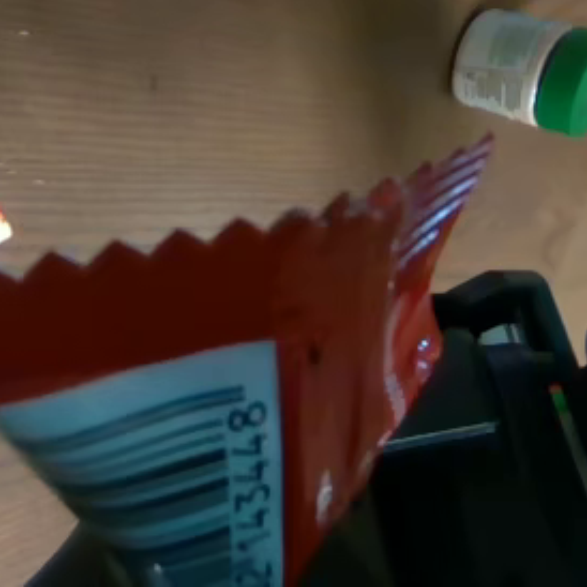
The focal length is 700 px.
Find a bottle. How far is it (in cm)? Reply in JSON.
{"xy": [534, 65], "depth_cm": 42.7}
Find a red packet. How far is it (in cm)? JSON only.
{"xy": [198, 373], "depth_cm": 5.7}
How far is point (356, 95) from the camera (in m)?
0.404
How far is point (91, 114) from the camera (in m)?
0.276
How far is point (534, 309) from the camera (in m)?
0.153
